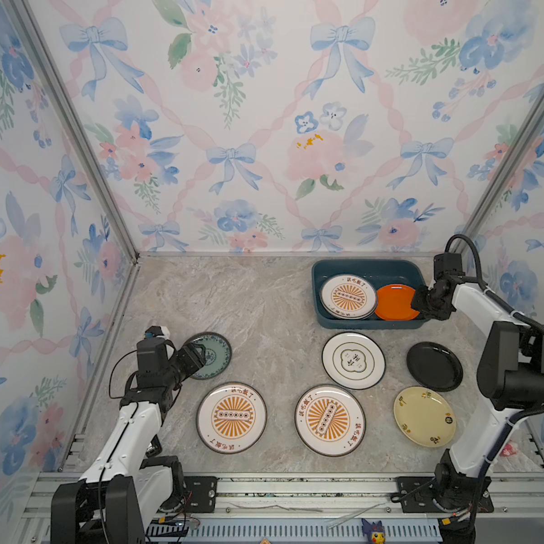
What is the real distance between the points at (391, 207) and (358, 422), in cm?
68.9
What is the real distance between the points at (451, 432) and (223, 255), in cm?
88.1
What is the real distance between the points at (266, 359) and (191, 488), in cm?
36.2
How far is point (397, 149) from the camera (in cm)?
97.0
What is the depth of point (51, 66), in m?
0.781
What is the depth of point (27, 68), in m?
0.751
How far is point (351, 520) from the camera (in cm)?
72.6
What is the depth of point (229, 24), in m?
0.755
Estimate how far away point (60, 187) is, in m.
0.861
